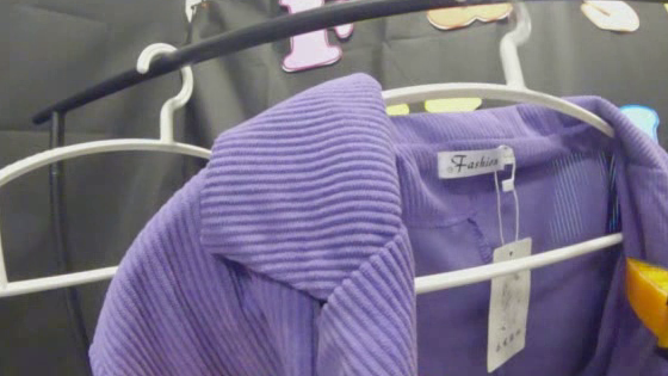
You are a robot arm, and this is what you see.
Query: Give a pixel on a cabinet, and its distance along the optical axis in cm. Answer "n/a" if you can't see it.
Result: n/a
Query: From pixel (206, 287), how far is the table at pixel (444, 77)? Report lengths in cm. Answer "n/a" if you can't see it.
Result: n/a
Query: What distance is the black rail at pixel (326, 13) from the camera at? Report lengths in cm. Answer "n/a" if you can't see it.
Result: 23.3 cm
